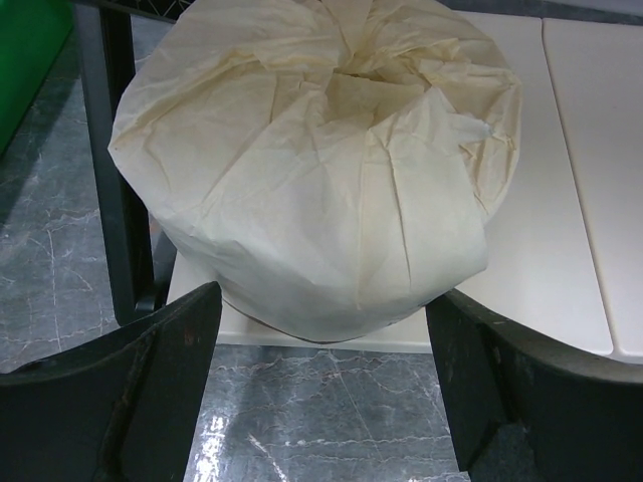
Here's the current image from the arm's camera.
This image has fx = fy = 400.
What's the spatial distance between the cream roll at pixel (322, 161) and point (158, 189)?

about 42mm

Let me know the depth of the cream roll at pixel (322, 161).

about 95mm

How far is point (243, 290) from me, looking through this camera?

about 123mm

Which has the larger distance to the camera, point (16, 380) or point (158, 189)?

point (158, 189)

How much distance lies between point (94, 165) and point (16, 380), point to point?

about 133mm

